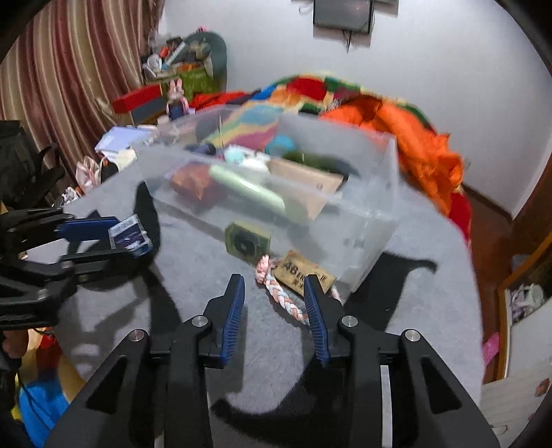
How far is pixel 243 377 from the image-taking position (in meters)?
0.107

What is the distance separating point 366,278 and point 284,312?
0.075 m

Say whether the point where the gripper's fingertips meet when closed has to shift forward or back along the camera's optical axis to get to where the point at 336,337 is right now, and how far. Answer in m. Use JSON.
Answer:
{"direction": "back", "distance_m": 0.058}

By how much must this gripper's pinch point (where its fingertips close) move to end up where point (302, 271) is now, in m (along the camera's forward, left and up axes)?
(0.020, -0.021, 0.006)

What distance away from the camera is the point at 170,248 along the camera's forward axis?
17.8cm

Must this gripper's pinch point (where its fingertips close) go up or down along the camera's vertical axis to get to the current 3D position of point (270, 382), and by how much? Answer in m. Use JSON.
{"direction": "down", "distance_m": 0.058}

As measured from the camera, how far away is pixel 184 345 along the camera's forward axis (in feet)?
0.207

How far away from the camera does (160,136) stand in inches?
8.54

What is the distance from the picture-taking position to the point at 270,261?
0.160 m

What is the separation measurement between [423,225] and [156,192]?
310 millimetres

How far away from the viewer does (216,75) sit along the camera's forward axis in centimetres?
144.1

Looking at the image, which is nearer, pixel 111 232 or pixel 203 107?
pixel 111 232

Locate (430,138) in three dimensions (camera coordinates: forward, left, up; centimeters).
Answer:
(45.8, -46.9, 26.9)

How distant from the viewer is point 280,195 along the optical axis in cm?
12.7

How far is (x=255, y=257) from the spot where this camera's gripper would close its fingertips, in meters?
0.042

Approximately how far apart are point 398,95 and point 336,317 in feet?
5.709

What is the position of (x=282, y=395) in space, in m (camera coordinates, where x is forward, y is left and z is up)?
(0.100, -0.007, -0.101)

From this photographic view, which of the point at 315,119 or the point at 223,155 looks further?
the point at 223,155

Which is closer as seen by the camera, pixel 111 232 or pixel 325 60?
pixel 111 232

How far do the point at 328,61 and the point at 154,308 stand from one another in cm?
175.8

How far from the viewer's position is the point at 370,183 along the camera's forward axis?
240mm

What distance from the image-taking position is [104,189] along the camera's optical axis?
0.249m

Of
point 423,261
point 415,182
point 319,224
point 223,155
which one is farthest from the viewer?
point 415,182

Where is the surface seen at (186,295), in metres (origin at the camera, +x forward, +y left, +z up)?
(0.147, 0.064, -0.050)

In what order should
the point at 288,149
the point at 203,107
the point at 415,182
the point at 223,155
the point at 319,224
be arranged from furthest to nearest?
the point at 203,107
the point at 415,182
the point at 223,155
the point at 288,149
the point at 319,224

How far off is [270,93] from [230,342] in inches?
32.13

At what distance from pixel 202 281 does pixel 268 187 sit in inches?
3.49
